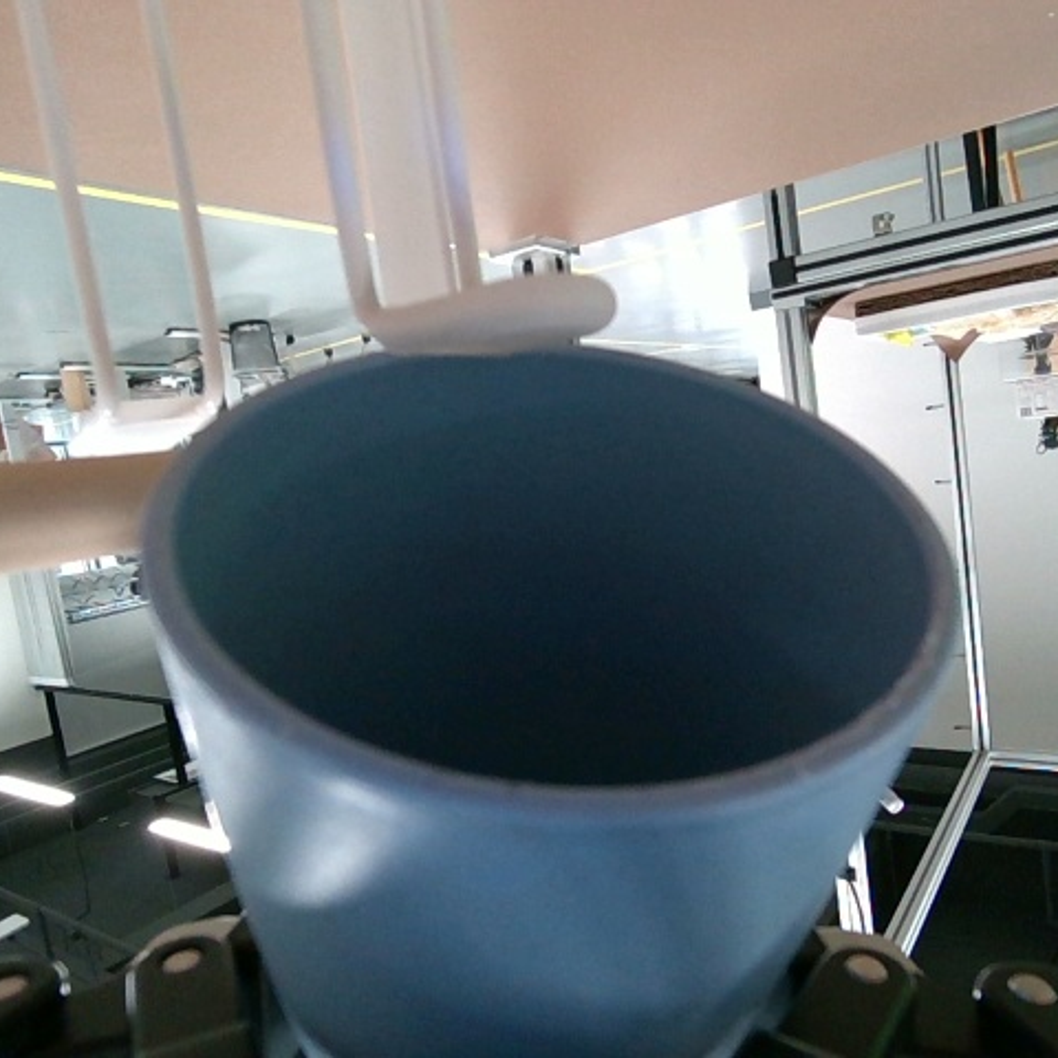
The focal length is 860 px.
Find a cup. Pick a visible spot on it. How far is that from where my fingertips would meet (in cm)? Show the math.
Where the fingertips would meet: at (537, 861), depth ≈ 16.4 cm
Cup: at (556, 644), depth ≈ 12.7 cm
Ahead = object depth - fingertip depth = 12.7 - 16.4 = -3.7 cm
Right of the fingertips ≈ 0.5 cm
Down from the fingertips ≈ -4.6 cm
Total distance = √(ahead² + right² + down²) = √((-3.7)² + 0.5² + (-4.6)²) = 5.9 cm
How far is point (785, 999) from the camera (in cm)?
10.2
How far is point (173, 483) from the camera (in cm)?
7.8
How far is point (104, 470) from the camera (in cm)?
10.9
